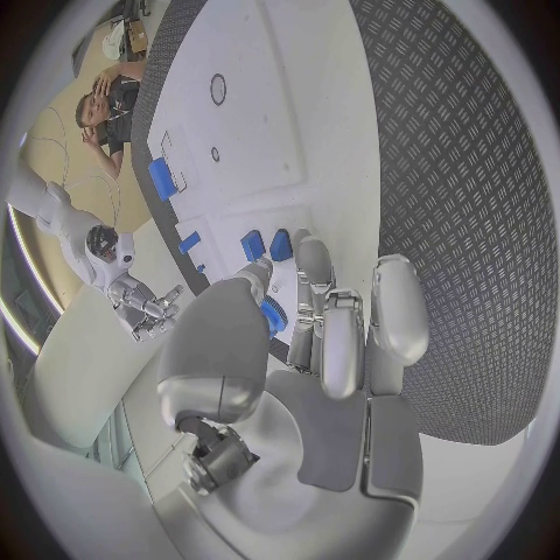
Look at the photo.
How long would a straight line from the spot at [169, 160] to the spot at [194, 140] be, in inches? 2.4 in
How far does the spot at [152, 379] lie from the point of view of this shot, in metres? 1.163 m
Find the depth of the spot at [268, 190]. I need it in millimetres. 127 mm
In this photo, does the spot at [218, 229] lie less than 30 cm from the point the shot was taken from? yes
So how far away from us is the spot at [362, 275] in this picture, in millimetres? 121 mm
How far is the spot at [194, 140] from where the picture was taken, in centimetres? 14.2 cm
